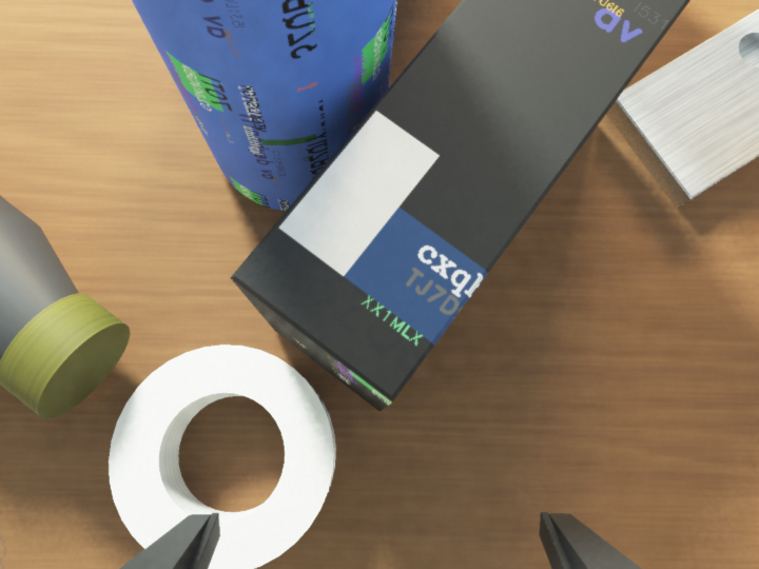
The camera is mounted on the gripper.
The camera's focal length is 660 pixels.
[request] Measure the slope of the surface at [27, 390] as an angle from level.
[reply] roughly 41 degrees
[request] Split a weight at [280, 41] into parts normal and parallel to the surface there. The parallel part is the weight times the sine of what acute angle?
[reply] roughly 90 degrees
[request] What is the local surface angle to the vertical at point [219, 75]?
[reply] roughly 0 degrees
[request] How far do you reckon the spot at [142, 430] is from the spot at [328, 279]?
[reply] roughly 77 mm
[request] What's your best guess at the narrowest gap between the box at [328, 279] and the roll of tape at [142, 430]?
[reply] roughly 5 mm
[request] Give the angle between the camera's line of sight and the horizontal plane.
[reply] roughly 78 degrees
